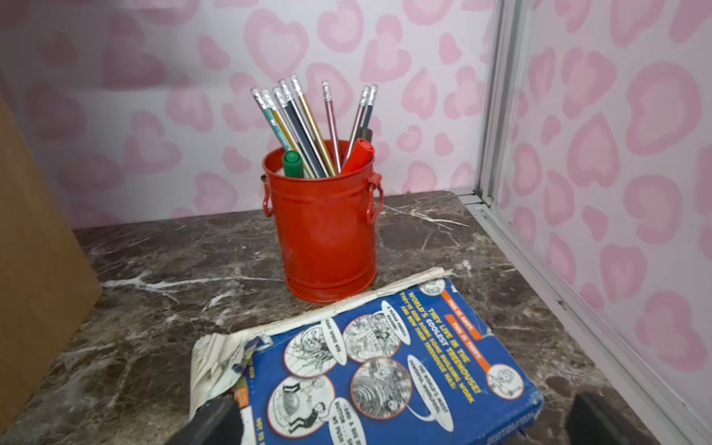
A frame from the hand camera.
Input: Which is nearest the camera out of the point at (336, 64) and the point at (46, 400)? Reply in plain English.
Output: Of the point at (336, 64) and the point at (46, 400), the lower depth value goes to the point at (46, 400).
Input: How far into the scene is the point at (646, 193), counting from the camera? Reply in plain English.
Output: From the lens, the point at (646, 193) is about 11.0 in away.
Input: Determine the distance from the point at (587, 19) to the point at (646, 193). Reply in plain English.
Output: The estimated distance from the point at (646, 193) to the point at (587, 19) is 7.2 in.
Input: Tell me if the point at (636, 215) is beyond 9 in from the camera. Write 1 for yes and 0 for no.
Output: 1
